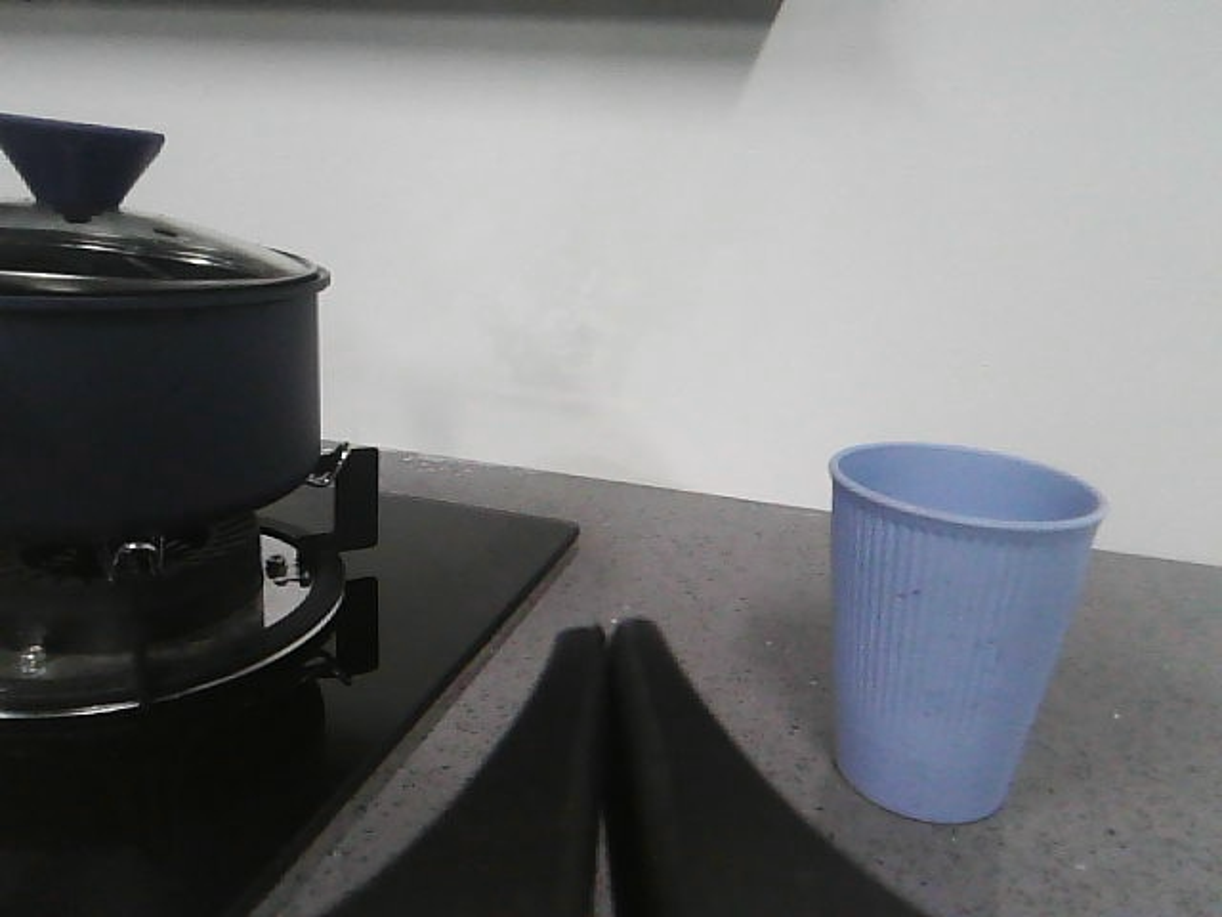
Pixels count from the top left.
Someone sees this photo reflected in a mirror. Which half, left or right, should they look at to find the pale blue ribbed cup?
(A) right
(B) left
B
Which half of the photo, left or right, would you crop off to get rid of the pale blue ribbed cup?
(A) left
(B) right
B
